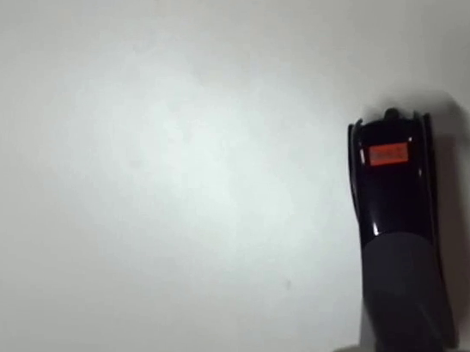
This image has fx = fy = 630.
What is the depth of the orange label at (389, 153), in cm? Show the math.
Real size ~ 1.7 cm
Opposite edges: (366, 156), (409, 152)
Apparent size = sqrt((409 - 366)**2 + (156 - 152)**2) = 43 px
Depth = focal length * real size / apparent size = 630 * 1.7 / 43 = 24.9 cm
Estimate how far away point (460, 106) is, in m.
0.279
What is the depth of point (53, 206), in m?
0.342
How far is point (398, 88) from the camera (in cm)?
28.3
